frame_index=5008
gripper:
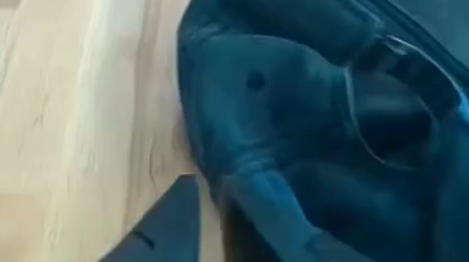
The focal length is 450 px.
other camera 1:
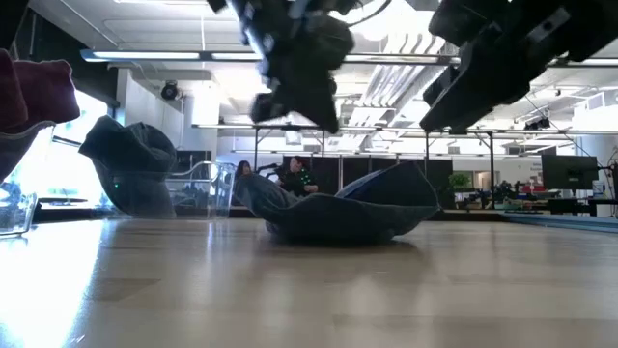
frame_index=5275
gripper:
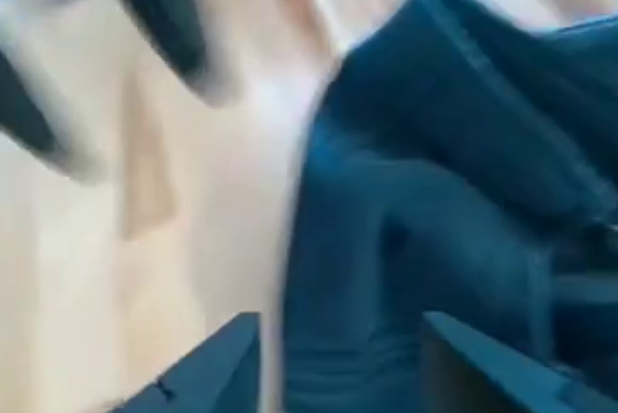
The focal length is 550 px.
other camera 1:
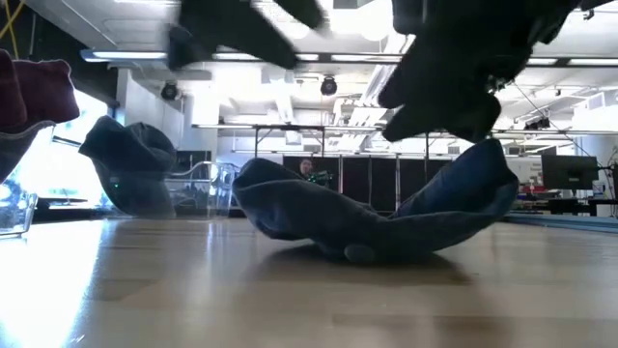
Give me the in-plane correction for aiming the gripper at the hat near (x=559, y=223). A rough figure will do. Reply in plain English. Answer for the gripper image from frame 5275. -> 65 millimeters right and 4 millimeters up, roughly.
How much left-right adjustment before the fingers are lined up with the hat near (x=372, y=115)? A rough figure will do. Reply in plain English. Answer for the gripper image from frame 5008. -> 79 millimeters right.
